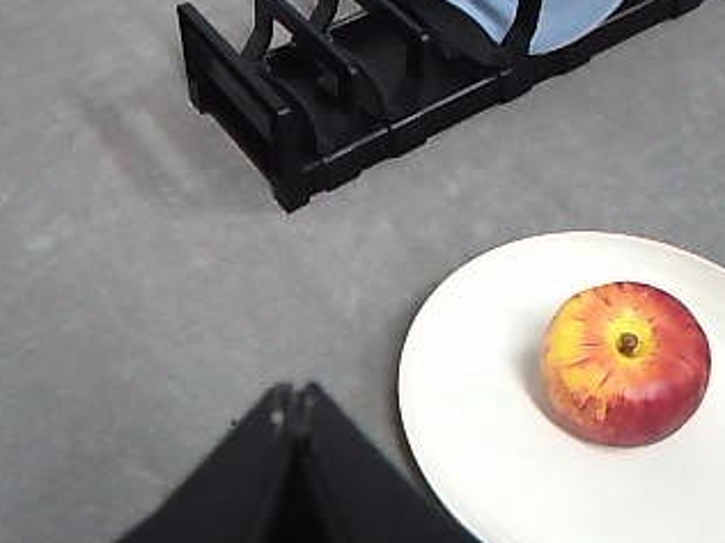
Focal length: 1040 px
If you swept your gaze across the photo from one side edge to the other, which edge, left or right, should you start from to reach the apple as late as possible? Left.
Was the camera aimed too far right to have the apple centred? No.
